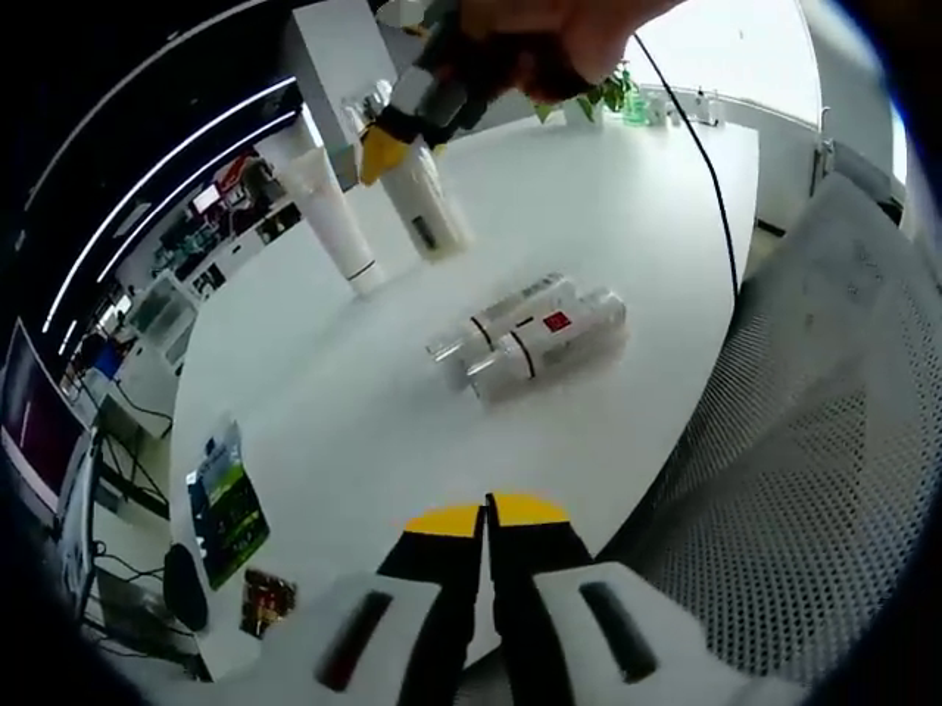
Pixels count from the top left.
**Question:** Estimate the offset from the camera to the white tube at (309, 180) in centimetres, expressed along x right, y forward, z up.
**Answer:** [-16.8, 24.6, 17.6]

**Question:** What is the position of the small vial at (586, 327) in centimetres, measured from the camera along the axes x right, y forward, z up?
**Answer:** [7.3, 19.7, 1.7]

